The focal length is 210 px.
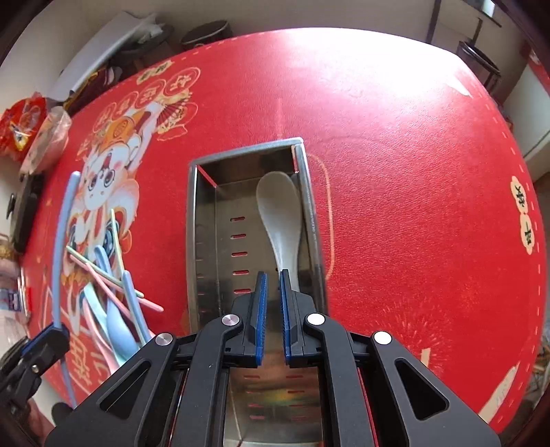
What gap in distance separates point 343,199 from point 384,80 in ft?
0.668

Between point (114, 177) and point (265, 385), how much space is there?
1.060ft

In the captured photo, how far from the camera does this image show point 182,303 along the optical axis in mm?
181

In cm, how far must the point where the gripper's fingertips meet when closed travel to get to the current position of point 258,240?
6.0

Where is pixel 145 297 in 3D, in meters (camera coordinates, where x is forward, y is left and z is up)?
(0.189, 0.134, -0.073)

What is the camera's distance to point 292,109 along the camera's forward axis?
0.216 metres

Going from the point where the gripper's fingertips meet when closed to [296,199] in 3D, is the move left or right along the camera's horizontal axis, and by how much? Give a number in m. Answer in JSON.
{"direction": "right", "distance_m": 0.019}

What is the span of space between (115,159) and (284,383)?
14.55 inches

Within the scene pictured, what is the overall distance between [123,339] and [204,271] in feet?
0.427

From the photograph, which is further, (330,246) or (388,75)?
(388,75)

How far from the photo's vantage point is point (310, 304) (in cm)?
9.1

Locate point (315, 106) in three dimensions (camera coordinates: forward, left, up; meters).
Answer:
(0.212, -0.051, 0.140)

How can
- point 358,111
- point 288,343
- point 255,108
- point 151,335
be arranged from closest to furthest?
1. point 288,343
2. point 151,335
3. point 358,111
4. point 255,108

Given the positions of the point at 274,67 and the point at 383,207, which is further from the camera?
the point at 274,67

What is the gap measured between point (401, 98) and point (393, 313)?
25.5 cm

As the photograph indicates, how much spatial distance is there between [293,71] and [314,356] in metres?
0.315

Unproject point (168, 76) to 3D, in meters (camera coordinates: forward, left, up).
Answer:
(0.295, 0.198, 0.292)

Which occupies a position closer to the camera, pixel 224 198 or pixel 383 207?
pixel 383 207

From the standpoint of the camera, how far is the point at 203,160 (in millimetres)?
167

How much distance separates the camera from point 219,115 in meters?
0.233

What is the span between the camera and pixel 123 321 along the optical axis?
170mm

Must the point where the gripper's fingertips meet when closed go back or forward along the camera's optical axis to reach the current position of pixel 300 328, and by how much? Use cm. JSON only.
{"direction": "back", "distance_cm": 5.3}

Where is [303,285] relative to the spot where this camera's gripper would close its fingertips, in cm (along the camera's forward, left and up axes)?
(2.0, -2.2, -0.5)

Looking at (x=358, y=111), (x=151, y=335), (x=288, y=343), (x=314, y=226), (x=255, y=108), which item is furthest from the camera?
(x=255, y=108)

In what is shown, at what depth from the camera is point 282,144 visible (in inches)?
6.23

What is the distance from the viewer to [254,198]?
0.629 feet

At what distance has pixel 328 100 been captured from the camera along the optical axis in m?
0.212
